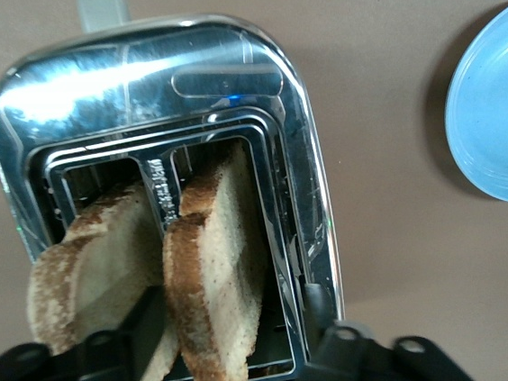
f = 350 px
(1) If the robot was trying to centre the toaster, did its aim overshoot to the left?
Solution: No
(2) Is the gripper's horizontal pixel coordinate smaller or larger than the toaster's, when x is measured from the right edge of the camera image?
Solution: Smaller
(3) If you stood where the camera is, facing the same way, which way, right or left, would you turn your head to look straight at the blue plate at [494, 93]?
Solution: Right
